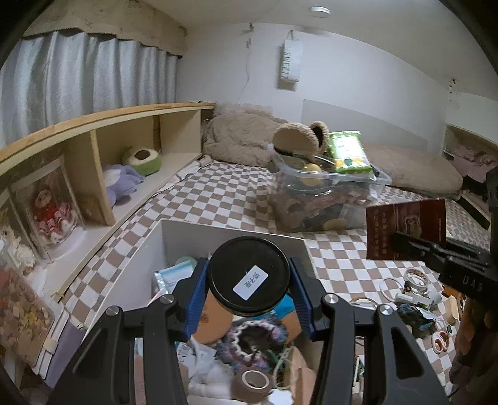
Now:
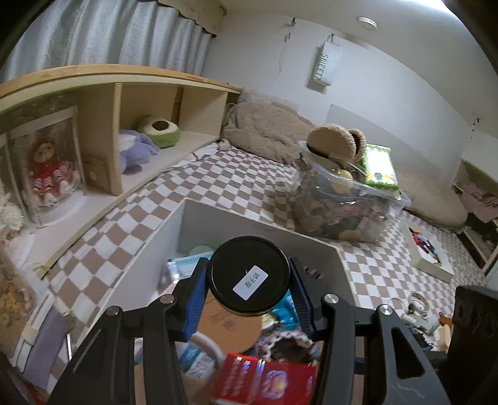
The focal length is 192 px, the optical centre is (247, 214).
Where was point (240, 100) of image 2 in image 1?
[215, 114]
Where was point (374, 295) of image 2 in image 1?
[364, 279]
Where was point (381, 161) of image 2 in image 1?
[350, 146]
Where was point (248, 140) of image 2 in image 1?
[228, 152]
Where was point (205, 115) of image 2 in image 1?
[184, 135]
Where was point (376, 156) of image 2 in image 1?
[344, 142]
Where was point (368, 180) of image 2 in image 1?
[338, 168]
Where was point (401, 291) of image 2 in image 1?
[395, 270]
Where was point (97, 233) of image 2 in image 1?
[99, 259]
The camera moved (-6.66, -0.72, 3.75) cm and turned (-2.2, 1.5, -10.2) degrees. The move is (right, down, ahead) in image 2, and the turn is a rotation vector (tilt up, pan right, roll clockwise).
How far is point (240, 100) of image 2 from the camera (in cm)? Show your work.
Same point in image 1: (215, 114)
Lens distortion: too large to triangulate
Depth ≈ 100.7 cm
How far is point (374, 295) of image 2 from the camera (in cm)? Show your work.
Same point in image 1: (364, 279)
Lens distortion: too large to triangulate
Depth ≈ 36.1 cm
